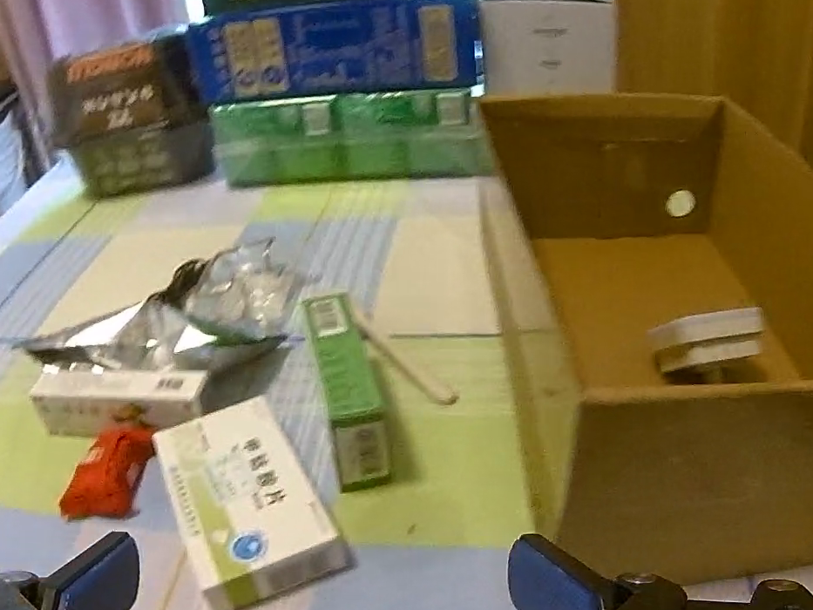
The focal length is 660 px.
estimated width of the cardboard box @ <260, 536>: 7.1 cm
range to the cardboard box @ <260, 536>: 31.0 cm
